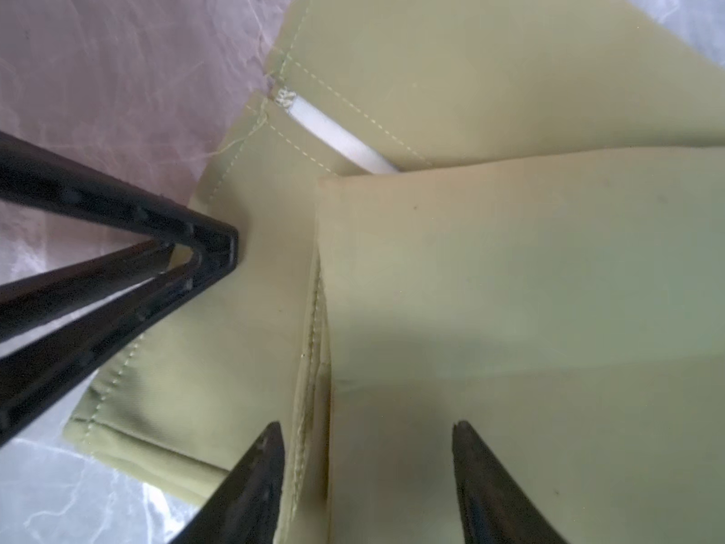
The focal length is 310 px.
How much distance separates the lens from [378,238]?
105 millimetres

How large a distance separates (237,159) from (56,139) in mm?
74

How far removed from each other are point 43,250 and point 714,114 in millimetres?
267

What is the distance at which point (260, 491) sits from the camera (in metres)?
0.08

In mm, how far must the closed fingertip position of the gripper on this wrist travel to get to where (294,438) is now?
34

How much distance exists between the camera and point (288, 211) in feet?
0.40

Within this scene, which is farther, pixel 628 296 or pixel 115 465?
pixel 115 465

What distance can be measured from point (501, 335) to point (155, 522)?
152 millimetres

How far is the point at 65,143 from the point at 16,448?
0.12 m

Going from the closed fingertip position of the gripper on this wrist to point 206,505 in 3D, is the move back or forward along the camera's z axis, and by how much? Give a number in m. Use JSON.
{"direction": "back", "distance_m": 0.029}

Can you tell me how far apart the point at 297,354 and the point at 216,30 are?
127 mm

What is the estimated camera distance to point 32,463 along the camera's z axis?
126mm

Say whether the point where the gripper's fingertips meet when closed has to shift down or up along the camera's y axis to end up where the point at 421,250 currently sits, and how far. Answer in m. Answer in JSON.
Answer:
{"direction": "up", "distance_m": 0.055}

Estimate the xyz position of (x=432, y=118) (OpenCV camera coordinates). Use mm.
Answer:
(27, -55, 115)

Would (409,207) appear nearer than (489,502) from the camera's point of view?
No

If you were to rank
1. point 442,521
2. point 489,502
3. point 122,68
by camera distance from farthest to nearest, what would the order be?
point 122,68 → point 442,521 → point 489,502

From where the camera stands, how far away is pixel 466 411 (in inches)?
4.20

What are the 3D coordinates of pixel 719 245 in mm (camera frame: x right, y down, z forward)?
(127, -9, 106)

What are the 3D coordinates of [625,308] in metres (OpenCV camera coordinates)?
(0.092, 0.012, 0.105)

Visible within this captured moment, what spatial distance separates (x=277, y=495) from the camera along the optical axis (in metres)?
0.09

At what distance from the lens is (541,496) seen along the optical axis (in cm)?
10.3

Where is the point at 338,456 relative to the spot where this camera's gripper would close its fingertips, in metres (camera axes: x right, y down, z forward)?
(-0.009, 0.010, 0.009)

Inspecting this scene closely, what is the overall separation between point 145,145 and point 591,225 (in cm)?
17.2

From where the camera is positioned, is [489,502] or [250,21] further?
[250,21]

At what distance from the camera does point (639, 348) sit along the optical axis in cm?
10.6

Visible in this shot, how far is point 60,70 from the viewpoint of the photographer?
4.86 inches

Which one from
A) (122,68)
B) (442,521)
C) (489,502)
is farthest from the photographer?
(122,68)
